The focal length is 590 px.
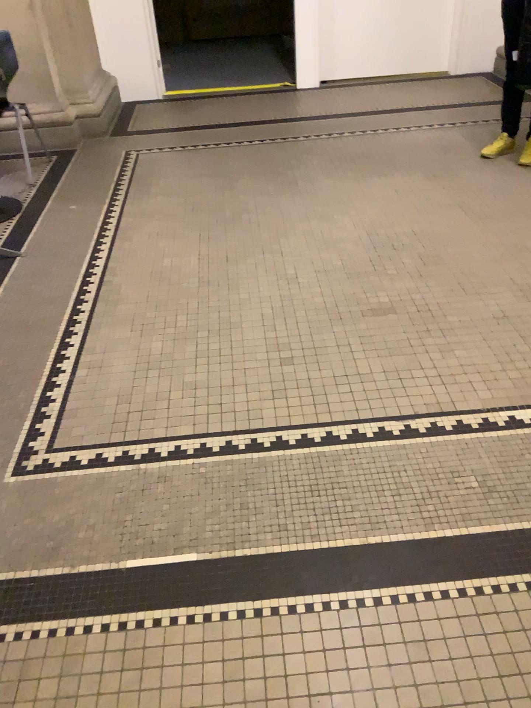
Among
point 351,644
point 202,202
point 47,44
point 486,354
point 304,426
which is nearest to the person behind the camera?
point 351,644

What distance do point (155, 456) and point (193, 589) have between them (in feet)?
1.55

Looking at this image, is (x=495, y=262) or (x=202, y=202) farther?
(x=202, y=202)

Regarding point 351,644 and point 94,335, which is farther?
point 94,335

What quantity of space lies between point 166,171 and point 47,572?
2.85 metres

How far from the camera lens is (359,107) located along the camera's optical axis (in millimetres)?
4656

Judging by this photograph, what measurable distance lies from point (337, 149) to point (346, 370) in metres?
2.36

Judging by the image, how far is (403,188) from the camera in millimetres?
3299

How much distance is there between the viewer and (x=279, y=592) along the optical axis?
4.50 feet

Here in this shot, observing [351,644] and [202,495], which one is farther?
[202,495]

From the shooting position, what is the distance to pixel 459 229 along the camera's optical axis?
9.31ft

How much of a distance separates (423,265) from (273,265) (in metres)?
0.66

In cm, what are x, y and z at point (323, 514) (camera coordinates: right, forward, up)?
(16, 155, -45)

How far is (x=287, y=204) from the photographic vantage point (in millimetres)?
3195

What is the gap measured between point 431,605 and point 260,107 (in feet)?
14.4

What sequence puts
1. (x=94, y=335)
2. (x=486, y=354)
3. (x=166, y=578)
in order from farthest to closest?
(x=94, y=335) → (x=486, y=354) → (x=166, y=578)

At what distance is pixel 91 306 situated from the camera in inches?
97.3

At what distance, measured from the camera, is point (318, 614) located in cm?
132

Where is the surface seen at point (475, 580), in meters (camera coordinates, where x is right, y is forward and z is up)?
(0.49, 1.36, -0.54)

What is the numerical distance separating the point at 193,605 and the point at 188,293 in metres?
1.43

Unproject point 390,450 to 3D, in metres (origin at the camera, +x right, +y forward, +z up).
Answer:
(0.37, 1.72, -0.31)

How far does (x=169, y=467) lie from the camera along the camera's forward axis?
1.72 meters

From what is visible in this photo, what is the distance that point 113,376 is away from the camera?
2.08 metres
